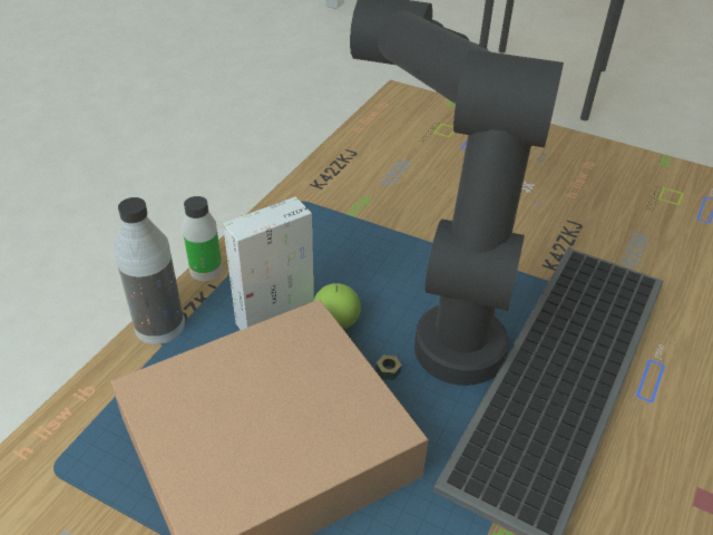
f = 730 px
So how far away from us is the point at (x=622, y=317) in this picture?
a. 930 millimeters
b. 3106 millimeters
c. 509 millimeters
d. 1699 millimeters
-> a.
Could you estimate how far the keyboard at (x=552, y=398) is from the camera?
a. 833 millimeters
b. 2100 millimeters
c. 1322 millimeters
d. 525 millimeters
-> a.
Can you tell me whether the point at (x=496, y=341) or the point at (x=377, y=460) is closer to the camera?
a. the point at (x=496, y=341)
b. the point at (x=377, y=460)
-> b.
Is the camera closer to the box at (x=269, y=429) than to the nut at (x=390, y=362)?
a. Yes
b. No
-> a.
Could you estimate how far the bottle at (x=147, y=275) is from the camera?
a. 823 millimeters
b. 473 millimeters
c. 2494 millimeters
d. 1432 millimeters
-> a.
